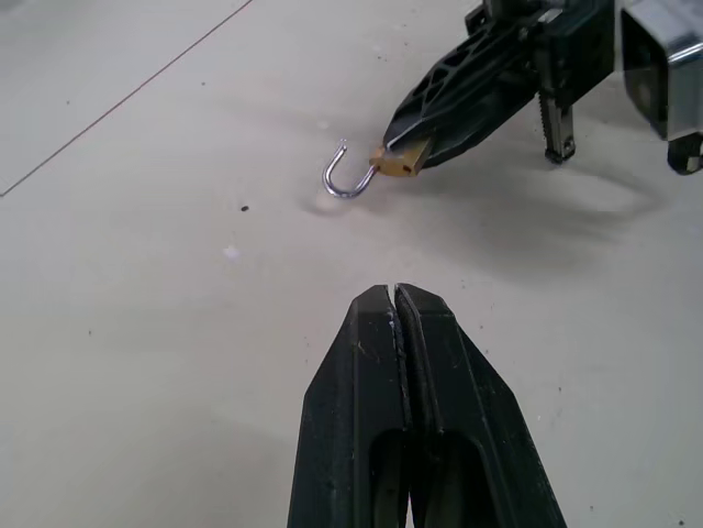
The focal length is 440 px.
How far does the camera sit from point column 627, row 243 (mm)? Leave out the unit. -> 187
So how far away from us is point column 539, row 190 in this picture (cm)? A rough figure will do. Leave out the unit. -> 20
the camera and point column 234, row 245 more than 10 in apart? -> no
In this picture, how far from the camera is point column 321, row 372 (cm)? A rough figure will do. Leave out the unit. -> 7
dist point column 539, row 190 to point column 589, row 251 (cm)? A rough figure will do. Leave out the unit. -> 4
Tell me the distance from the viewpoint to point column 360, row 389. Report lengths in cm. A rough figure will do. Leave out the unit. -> 6
